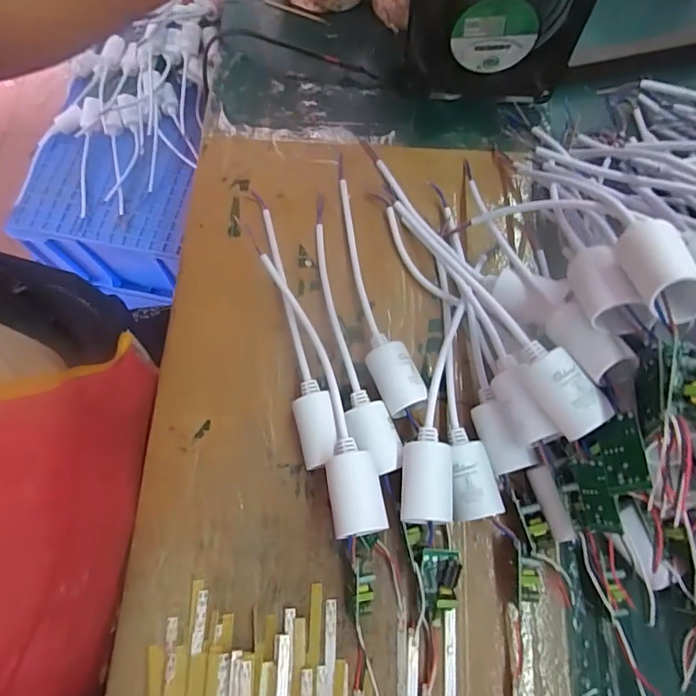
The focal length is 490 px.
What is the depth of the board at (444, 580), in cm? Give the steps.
Edges: (434, 548), (434, 621)
Actual size: about 4.2 cm
Apparent size = 621 - 548 = 73 px
Depth = focal length * actual size / apparent size = 490 * 4.2 / 73 = 28.2 cm
